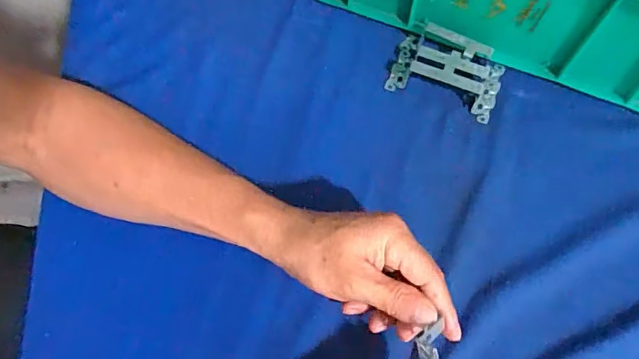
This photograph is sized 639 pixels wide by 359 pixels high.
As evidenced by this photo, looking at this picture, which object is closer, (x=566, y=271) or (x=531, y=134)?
(x=566, y=271)

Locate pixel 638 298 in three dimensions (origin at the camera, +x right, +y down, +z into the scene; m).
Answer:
(0.256, 0.095, 0.376)

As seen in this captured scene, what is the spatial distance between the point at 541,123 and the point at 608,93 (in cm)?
7.2

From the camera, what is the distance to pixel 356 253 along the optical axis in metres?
0.311

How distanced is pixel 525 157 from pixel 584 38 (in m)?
0.116

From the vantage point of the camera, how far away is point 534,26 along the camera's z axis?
0.429 meters

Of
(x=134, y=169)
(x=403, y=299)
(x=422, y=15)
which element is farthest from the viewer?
(x=422, y=15)

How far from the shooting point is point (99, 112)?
0.361m

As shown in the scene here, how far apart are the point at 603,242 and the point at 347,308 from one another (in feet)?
0.744

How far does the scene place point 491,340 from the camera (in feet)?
1.192

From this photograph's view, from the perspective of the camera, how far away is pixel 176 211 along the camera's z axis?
0.357 meters

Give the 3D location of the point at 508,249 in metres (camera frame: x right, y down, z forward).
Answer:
(0.158, 0.059, 0.393)

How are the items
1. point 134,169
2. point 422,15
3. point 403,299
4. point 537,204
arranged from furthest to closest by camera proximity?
point 422,15
point 537,204
point 134,169
point 403,299

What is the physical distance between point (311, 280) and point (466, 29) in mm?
304

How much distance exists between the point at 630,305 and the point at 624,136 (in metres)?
0.163

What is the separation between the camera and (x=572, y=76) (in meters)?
0.455

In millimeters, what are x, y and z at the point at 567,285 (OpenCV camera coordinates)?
(200, 85, 378)

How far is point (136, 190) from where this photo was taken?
0.358 metres

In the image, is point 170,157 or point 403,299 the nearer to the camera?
point 403,299

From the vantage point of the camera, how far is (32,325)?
0.406m

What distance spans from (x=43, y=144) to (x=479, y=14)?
39.3 centimetres

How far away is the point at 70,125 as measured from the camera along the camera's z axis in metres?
0.354

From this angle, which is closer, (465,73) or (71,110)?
(71,110)
